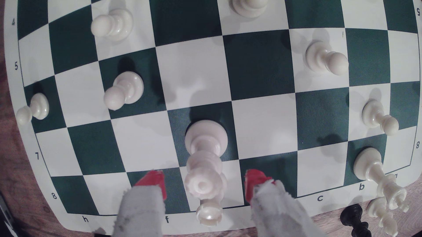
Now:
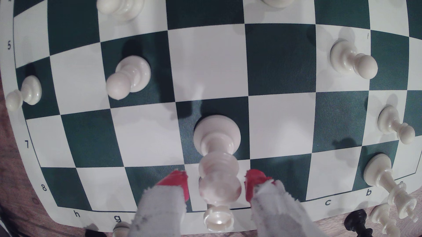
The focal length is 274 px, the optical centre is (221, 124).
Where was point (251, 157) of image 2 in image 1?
[240, 157]
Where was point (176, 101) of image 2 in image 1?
[167, 109]
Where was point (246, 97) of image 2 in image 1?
[230, 102]
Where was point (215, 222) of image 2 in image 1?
[206, 217]
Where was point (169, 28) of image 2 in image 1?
[156, 45]
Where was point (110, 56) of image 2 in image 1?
[107, 73]
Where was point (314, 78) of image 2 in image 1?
[292, 79]
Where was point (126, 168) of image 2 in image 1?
[128, 173]
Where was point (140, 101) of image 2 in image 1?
[136, 111]
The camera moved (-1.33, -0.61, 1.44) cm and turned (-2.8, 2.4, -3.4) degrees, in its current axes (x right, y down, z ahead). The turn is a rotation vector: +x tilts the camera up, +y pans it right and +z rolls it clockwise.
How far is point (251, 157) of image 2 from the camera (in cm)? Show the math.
In image 1: (240, 157)
Lens distortion: small
Without the rotation = (240, 157) rotated by (2.8, -2.4, 3.4) degrees = (227, 144)
Disparity in x = 227 − 251 = -24 px
Pixels from centre = 227 − 221 = 6 px
Depth = (focal length × move right − pixels from centre × move ahead) / disparity = (274 × (-1.33) − 6 × 1.44) / (-24) = (-364.42 − 8.64) / (-24) = -373.06 / (-24) = 15.5 cm
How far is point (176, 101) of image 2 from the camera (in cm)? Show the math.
In image 1: (167, 109)
Lens distortion: small
Without the rotation = (167, 109) rotated by (2.8, -2.4, 3.4) degrees = (156, 92)
Disparity in x = 156 − 176 = -20 px
Pixels from centre = 156 − 221 = -65 px
Depth = (focal length × move right − pixels from centre × move ahead) / disparity = (274 × (-1.33) − (-65) × 1.44) / (-20) = (-364.42 − (-93.6)) / (-20) = -270.82 / (-20) = 13.5 cm
